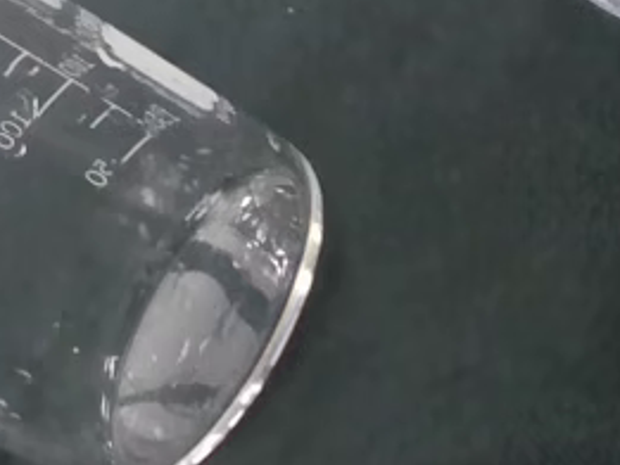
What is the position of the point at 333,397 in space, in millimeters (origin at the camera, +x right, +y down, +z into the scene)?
(3, 22, 195)

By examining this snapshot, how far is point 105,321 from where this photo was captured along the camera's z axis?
206mm

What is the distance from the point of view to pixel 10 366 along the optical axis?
0.670ft

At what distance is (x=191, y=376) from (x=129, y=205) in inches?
1.04

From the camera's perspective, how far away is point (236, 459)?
208 millimetres

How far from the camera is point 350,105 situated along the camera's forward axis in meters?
0.237

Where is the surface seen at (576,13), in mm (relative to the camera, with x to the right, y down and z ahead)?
(36, -30, 194)

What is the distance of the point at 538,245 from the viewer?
0.175 m

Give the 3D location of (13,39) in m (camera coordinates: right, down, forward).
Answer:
(-0.040, -0.026, 0.199)

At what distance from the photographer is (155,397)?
0.211 metres

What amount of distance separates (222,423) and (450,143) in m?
0.053

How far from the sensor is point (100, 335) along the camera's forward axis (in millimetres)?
206

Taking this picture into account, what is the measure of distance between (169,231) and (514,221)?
0.053 meters

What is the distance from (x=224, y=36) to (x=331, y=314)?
111 millimetres

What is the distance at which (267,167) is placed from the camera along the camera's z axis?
22.1 centimetres

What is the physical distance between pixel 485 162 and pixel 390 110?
3.4cm

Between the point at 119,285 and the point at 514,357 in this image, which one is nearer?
the point at 514,357

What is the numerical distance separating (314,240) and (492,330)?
0.050 m

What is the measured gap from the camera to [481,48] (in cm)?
21.1
